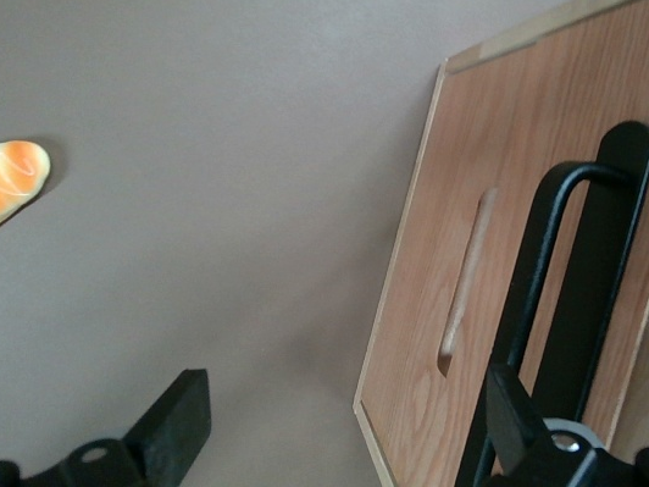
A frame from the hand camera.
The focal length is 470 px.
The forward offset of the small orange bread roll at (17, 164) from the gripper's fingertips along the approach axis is 7.0 in.
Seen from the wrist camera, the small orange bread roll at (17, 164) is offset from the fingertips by 9.5 in to the left.
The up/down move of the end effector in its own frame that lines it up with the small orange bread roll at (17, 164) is 2.0 in up.
